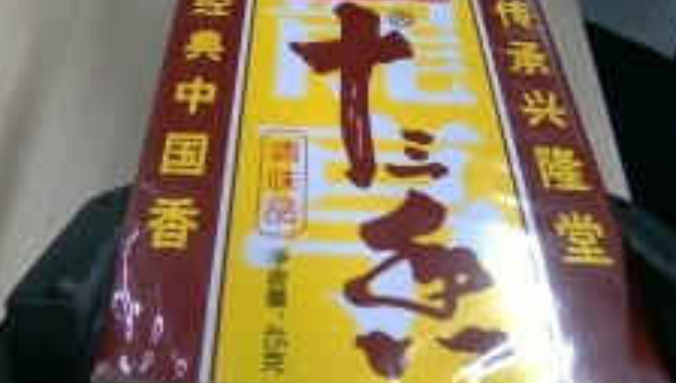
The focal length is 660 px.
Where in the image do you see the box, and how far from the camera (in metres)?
(366,128), 0.079 metres

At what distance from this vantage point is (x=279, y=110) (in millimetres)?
80

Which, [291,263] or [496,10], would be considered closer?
[291,263]

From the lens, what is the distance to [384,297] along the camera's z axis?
66 mm

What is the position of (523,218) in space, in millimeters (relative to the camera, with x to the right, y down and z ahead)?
(20, 3, 74)

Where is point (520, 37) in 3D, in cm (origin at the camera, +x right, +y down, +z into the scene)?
(2.5, -2.1, 9.2)

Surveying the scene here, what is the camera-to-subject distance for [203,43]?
3.42 inches

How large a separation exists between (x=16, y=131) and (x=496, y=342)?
0.628 feet

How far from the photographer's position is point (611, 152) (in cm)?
22.8

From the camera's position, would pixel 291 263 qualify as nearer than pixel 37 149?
Yes

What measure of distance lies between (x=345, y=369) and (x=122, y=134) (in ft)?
0.561

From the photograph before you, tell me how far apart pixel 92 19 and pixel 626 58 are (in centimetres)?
27.3

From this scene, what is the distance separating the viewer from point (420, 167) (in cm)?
7.6

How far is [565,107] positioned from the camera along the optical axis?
8.4cm

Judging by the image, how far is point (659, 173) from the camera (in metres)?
0.321

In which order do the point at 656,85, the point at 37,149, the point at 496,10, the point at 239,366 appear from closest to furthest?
1. the point at 239,366
2. the point at 496,10
3. the point at 37,149
4. the point at 656,85

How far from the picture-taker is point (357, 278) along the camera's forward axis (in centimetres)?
6.7
